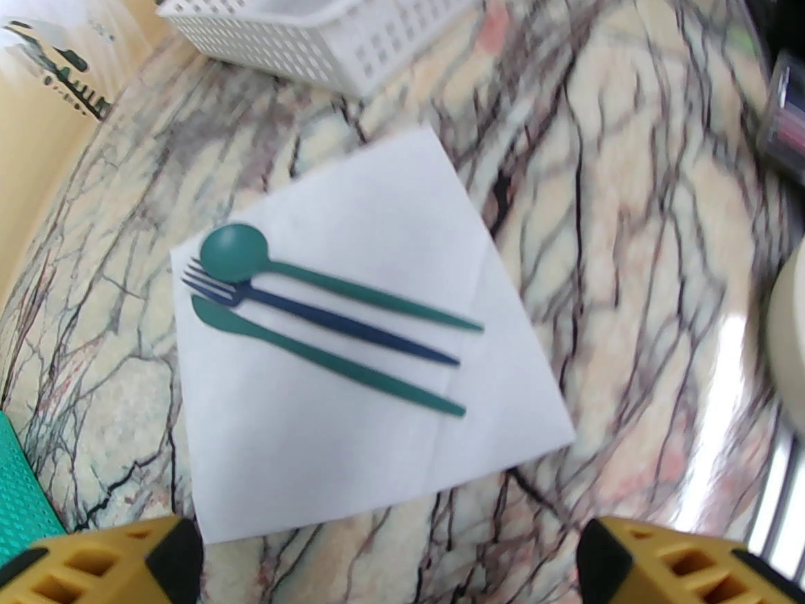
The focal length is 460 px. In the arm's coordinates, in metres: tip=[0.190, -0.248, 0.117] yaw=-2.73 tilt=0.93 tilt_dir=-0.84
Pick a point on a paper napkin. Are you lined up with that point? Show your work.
Paper napkin: pixel (376, 430)
Going straight down, the gripper lands at: (463, 514)
Gap right in the image ≈ -0.039 m
Gap up in the image ≈ 0.041 m
Image right, in the arm's axes = (cos(yaw), sin(yaw)) = (cos(-2.73), sin(-2.73)) = (-0.916, -0.400)
Image up, in the arm's axes = (-sin(yaw), cos(yaw)) = (0.400, -0.916)
Move = gap right × image right + gap up × image up = -0.039 × (-0.916, -0.400) + 0.041 × (0.400, -0.916) = (0.052, -0.022) m
Target = tip + move = (0.190, -0.248) + (0.052, -0.022) = (0.242, -0.270) m
Distance to move = √(0.052² + (-0.022)²) = 0.056 m
Lined up (within 0.02 m)? 0.056 ≥ 0.02, so no
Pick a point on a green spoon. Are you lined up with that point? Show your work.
Green spoon: pixel (232, 250)
Going straight down, the gripper lands at: (463, 514)
Gap right in the image ≈ -0.121 m
Gap up in the image ≈ 0.145 m
Image right, in the arm's axes = (cos(yaw), sin(yaw)) = (cos(-2.73), sin(-2.73)) = (-0.916, -0.400)
Image up, in the arm's axes = (-sin(yaw), cos(yaw)) = (0.400, -0.916)
Move = gap right × image right + gap up × image up = -0.121 × (-0.916, -0.400) + 0.145 × (0.400, -0.916) = (0.169, -0.084) m
Target = tip + move = (0.190, -0.248) + (0.169, -0.084) = (0.359, -0.332) m
Distance to move = √(0.169² + (-0.084)²) = 0.189 m
Lined up (within 0.02 m)? 0.189 ≥ 0.02, so no
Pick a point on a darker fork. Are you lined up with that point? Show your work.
Darker fork: pixel (376, 333)
Going straight down, the gripper lands at: (463, 514)
Gap right in the image ≈ -0.037 m
Gap up in the image ≈ 0.088 m
Image right, in the arm's axes = (cos(yaw), sin(yaw)) = (cos(-2.73), sin(-2.73)) = (-0.916, -0.400)
Image up, in the arm's axes = (-sin(yaw), cos(yaw)) = (0.400, -0.916)
Move = gap right × image right + gap up × image up = -0.037 × (-0.916, -0.400) + 0.088 × (0.400, -0.916) = (0.069, -0.066) m
Target = tip + move = (0.190, -0.248) + (0.069, -0.066) = (0.259, -0.314) m
Distance to move = √(0.069² + (-0.066)²) = 0.095 m
Lined up (within 0.02 m)? 0.095 ≥ 0.02, so no
